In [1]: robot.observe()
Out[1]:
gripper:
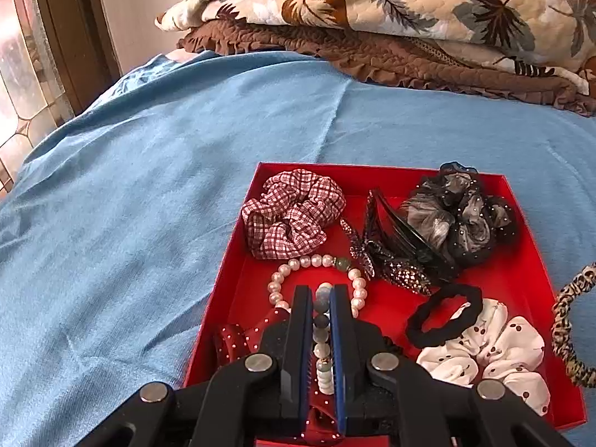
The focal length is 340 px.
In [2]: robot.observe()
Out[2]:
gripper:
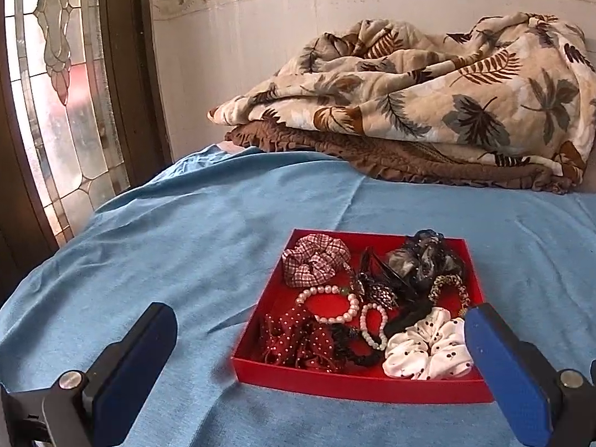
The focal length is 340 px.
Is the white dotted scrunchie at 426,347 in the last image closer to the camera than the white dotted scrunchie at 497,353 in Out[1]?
no
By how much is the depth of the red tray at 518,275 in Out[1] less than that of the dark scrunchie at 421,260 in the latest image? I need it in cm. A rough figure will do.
14 centimeters
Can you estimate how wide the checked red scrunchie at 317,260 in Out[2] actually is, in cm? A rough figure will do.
9 centimeters
